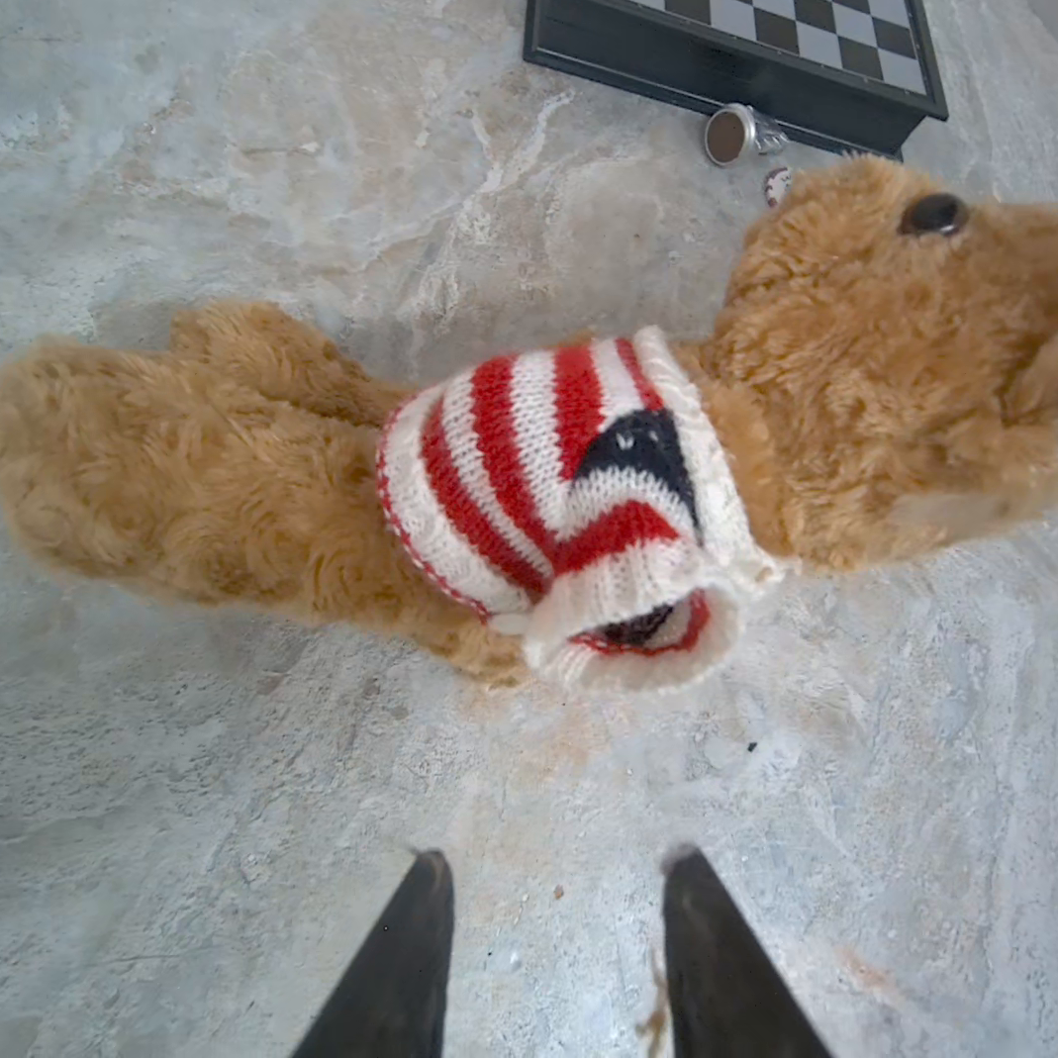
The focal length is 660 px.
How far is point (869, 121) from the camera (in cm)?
40.1
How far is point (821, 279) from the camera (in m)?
0.18
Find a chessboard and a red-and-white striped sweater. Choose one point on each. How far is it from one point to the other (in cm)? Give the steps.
Chessboard: pixel (691, 4), depth ≈ 36.5 cm
Red-and-white striped sweater: pixel (565, 511), depth ≈ 13.9 cm
Offset across the image ≈ 26.9 cm
Depth offset = 36.5 - 13.9 = 22.6 cm
Total distance = √(offset across the image² + depth offset²) = √(26.9² + 22.6²) = 35.1 cm
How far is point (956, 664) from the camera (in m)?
0.31
